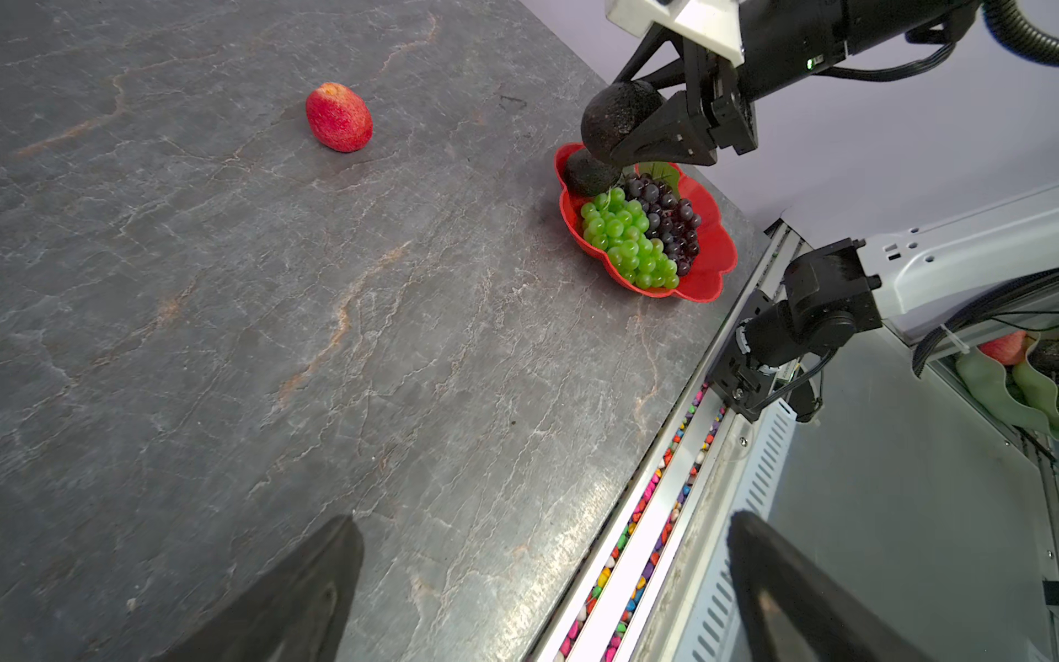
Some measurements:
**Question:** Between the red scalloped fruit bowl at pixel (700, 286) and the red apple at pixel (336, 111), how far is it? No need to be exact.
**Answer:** 42 centimeters

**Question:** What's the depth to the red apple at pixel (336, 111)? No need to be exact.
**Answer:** 35 centimeters

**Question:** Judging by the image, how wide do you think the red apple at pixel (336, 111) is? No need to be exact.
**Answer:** 6 centimeters

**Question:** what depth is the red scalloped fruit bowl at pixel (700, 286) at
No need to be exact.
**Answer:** 44 centimeters

